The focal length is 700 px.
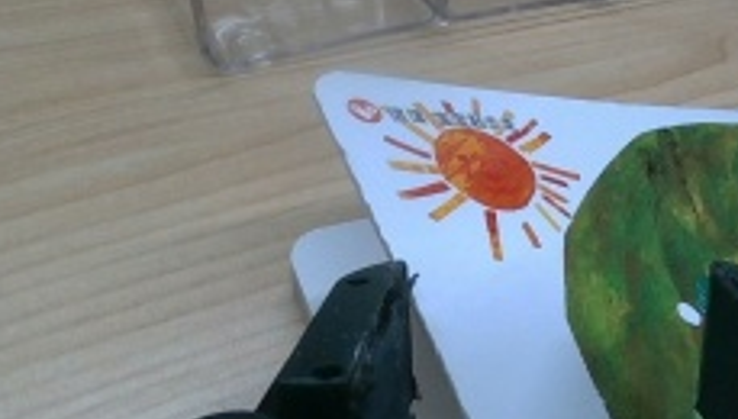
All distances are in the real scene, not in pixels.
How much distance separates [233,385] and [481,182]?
0.073 metres

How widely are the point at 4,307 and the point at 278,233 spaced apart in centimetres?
6.1

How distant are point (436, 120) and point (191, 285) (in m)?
0.075

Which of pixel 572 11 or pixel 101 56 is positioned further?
pixel 572 11

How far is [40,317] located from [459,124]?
3.98 inches

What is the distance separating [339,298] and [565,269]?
0.139 feet

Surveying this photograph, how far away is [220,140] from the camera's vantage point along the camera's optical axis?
8.17 inches

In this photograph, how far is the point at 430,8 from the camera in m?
0.251

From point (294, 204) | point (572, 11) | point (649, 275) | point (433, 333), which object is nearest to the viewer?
point (433, 333)

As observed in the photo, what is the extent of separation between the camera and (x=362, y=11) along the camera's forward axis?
10.05 inches

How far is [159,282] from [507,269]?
0.097 meters

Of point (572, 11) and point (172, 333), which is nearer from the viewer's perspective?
point (172, 333)

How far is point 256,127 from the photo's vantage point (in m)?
0.212

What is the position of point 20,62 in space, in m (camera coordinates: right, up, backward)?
(-0.097, 0.041, -0.222)

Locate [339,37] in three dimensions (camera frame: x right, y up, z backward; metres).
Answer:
(-0.008, 0.057, -0.243)

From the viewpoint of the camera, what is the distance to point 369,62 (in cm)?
23.8

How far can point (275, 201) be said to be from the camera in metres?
0.193

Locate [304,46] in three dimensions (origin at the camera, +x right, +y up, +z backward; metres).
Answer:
(-0.019, 0.052, -0.238)

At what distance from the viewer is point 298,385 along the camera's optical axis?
0.071 meters

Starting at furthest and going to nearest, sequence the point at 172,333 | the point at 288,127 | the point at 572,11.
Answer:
the point at 572,11, the point at 288,127, the point at 172,333

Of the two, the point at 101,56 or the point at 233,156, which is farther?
the point at 101,56

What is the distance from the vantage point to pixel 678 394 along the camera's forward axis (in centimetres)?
9.6

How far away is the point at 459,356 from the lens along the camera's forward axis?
0.298 feet
